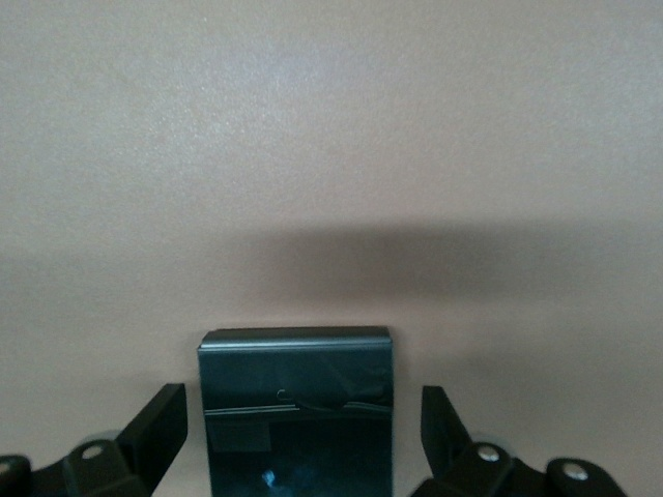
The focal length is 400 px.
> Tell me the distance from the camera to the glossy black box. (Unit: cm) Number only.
14.8
